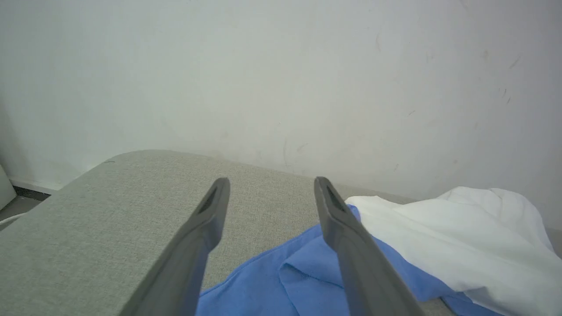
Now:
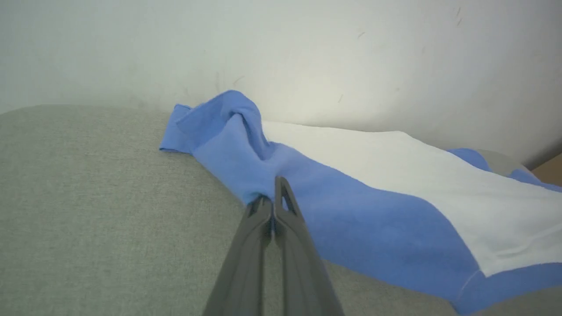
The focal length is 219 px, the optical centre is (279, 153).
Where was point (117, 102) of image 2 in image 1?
[206, 156]
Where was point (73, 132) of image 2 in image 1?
[180, 165]
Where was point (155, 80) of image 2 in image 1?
[239, 141]
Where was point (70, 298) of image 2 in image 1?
hidden
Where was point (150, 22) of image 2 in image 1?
[246, 99]
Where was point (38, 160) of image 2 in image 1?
[155, 178]
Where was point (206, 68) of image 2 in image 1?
[279, 134]
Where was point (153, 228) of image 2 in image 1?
[231, 235]
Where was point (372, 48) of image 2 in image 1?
[424, 122]
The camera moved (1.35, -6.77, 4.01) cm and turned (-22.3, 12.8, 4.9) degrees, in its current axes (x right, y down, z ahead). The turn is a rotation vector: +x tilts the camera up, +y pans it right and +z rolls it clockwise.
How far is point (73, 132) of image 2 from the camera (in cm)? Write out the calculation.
In image 1: (180, 165)
Lens distortion: too large to triangulate
Depth by eye: about 26.6 cm
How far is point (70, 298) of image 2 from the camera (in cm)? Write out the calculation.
In image 1: hidden, so can't triangulate
Depth by eye: about 15.0 cm
